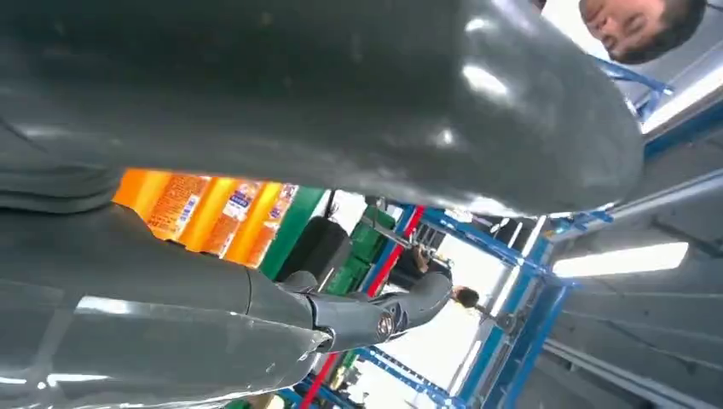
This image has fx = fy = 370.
Question: What's the distance between the spot at (376, 224) and the spot at (163, 194)? Measure in m. Roughly is fine. Just the number.
Answer: 2.1

Question: The spot at (376, 224) closer than 5 m to the lens? (yes/no)
Answer: yes

Question: what depth is the spot at (163, 194) at
Measure in m. Roughly is fine. Just the number.
Answer: 0.3

